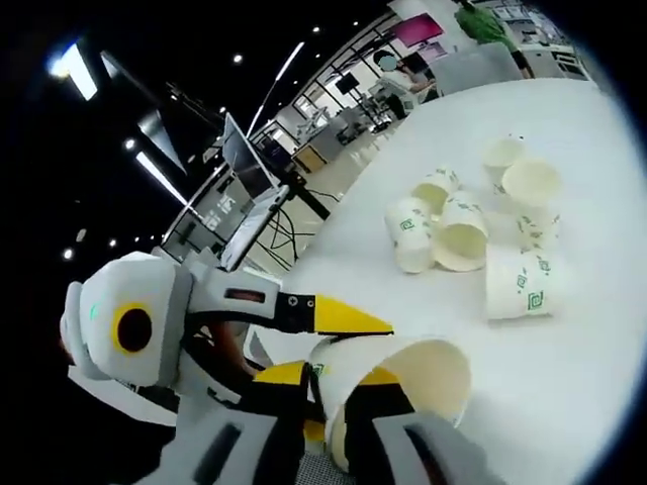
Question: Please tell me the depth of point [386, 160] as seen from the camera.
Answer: approximately 58.5 cm

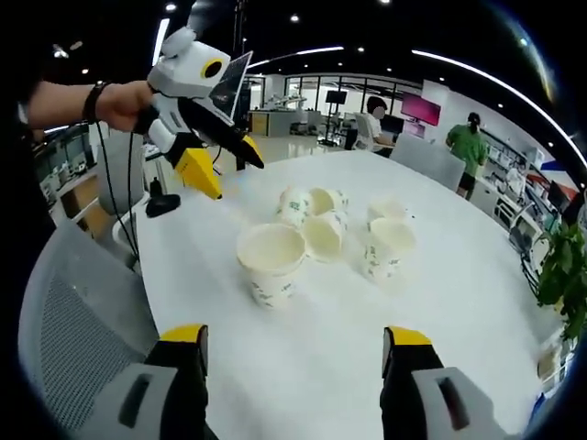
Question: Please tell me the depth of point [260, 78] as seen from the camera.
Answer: approximately 425.6 cm

